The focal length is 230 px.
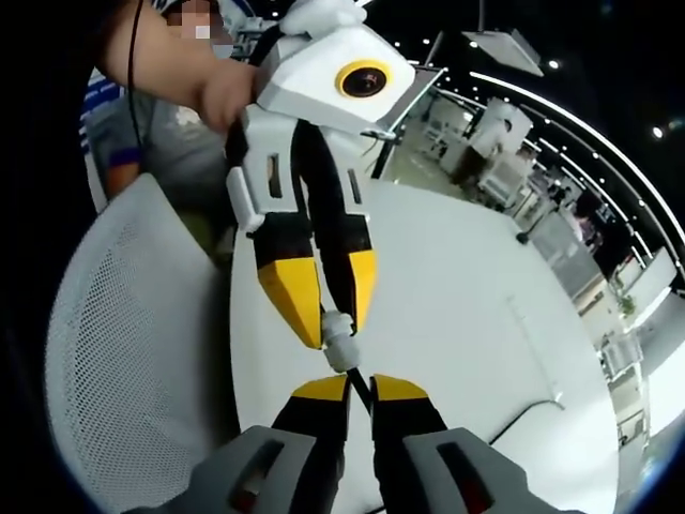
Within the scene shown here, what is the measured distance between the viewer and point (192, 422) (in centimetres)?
15.5

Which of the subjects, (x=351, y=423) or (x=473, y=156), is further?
(x=473, y=156)

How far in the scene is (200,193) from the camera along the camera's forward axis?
589 mm

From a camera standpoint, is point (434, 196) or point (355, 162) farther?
point (434, 196)

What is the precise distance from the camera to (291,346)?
10.13 inches

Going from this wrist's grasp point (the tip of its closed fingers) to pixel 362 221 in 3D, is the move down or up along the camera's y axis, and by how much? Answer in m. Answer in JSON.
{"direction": "up", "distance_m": 0.089}

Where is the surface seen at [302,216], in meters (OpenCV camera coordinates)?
(-0.023, -0.023, 0.103)

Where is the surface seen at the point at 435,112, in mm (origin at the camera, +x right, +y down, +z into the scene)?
(1869, -3461, 4032)

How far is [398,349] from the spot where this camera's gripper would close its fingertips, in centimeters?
19.2

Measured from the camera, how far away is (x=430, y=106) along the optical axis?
159.17 inches

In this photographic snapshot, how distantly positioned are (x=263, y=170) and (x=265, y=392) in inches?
8.80

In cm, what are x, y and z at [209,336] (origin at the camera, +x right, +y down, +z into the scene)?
(-18.9, 9.3, 24.7)

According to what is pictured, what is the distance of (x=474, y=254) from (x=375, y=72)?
0.56 meters

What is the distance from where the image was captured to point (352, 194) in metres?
0.14

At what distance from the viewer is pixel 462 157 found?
121.44 inches

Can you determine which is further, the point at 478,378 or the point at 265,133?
the point at 478,378

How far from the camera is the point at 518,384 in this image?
1.002 feet

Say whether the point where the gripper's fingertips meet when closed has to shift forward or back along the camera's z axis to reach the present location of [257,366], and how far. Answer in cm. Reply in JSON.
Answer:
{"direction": "forward", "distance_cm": 10.1}

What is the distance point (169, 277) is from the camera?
21.9cm

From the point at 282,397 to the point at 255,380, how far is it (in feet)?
0.12

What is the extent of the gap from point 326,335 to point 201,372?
216mm

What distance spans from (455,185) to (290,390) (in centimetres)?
398.4

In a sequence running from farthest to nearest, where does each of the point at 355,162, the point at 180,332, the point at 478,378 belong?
the point at 478,378 → the point at 180,332 → the point at 355,162

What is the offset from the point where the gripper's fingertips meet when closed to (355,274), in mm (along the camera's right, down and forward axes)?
(-2, -57, 2)

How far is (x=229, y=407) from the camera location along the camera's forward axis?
20.3 cm

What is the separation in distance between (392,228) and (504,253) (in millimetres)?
447

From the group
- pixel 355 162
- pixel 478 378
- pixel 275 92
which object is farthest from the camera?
pixel 478 378
